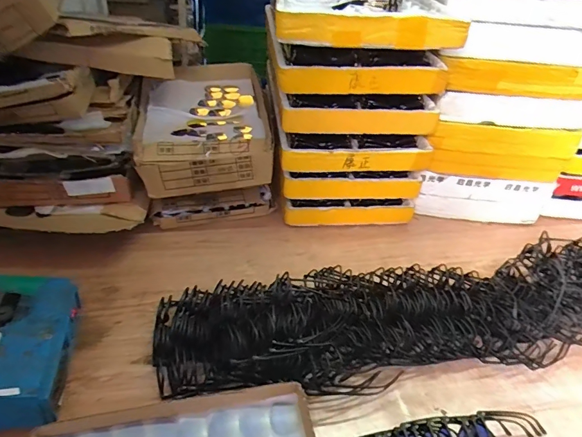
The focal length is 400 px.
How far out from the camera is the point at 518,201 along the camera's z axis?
3.615ft

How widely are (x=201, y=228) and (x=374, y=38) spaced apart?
60.6cm

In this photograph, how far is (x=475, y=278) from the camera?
0.864 m

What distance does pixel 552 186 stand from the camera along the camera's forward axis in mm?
1060

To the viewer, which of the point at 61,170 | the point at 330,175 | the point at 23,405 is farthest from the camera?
the point at 330,175

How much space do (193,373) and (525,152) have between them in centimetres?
93.4

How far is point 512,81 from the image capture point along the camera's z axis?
0.927 metres

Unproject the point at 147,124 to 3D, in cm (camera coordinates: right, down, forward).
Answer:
(-34.3, -22.4, 95.7)

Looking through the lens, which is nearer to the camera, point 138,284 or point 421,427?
point 421,427

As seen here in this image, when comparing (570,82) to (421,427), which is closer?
(421,427)

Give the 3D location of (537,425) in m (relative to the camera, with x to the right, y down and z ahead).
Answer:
(0.411, 0.344, 0.666)

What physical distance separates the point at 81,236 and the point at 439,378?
77.7cm

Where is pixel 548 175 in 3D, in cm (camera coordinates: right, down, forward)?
(67.1, -11.1, 104.1)

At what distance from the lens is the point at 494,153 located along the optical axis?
1021 mm

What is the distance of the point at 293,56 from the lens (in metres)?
0.844

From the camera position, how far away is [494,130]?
98.2cm

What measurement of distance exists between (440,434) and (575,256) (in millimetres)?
569

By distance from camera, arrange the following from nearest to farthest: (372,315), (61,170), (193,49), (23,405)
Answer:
1. (23,405)
2. (372,315)
3. (61,170)
4. (193,49)

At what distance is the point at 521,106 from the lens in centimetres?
95.1

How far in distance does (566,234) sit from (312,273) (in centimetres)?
78.1

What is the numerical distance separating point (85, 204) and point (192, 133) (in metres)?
0.317

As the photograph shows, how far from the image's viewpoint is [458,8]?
85.7 cm

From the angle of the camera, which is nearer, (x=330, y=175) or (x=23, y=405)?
(x=23, y=405)
